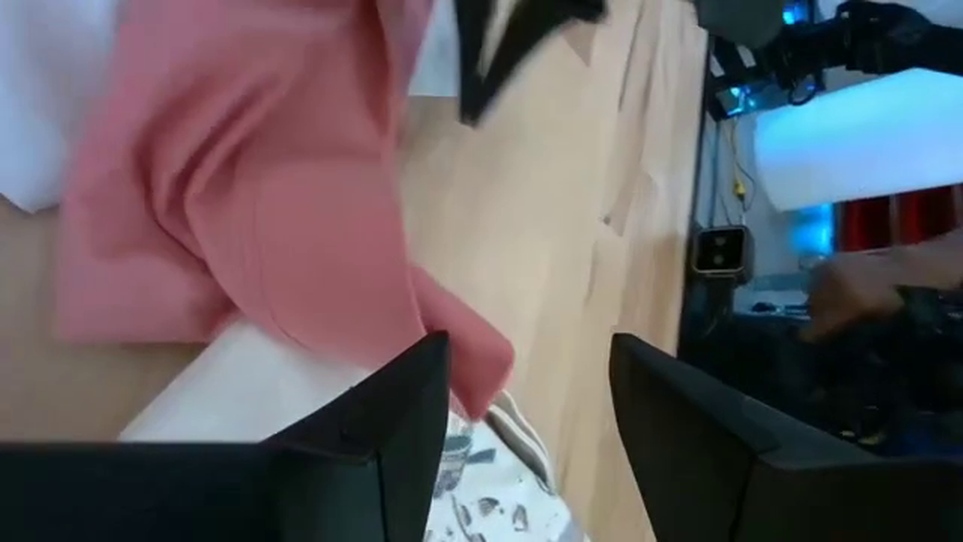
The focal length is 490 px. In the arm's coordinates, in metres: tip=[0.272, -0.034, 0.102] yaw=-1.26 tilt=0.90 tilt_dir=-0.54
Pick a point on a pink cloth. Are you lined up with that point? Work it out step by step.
Pink cloth: pixel (232, 211)
Where the gripper would land if lowered straight down: (358, 364)
Gap right in the picture ≈ -0.041 m
Gap up in the picture ≈ 0.050 m
Picture right, in the arm's axes = (cos(yaw), sin(yaw)) = (cos(-1.26), sin(-1.26)) = (0.306, -0.952)
Picture up, in the arm's axes = (-sin(yaw), cos(yaw)) = (0.952, 0.306)
Move = gap right × picture right + gap up × picture up = -0.041 × (0.306, -0.952) + 0.050 × (0.952, 0.306) = (0.035, 0.054) m
New position = tip + move = (0.272, -0.034) + (0.035, 0.054) = (0.307, 0.020) m
Length of the move = √(0.035² + 0.054²) = 0.064 m
Lined up (within 0.02 m)? 0.064 ≥ 0.02, so no
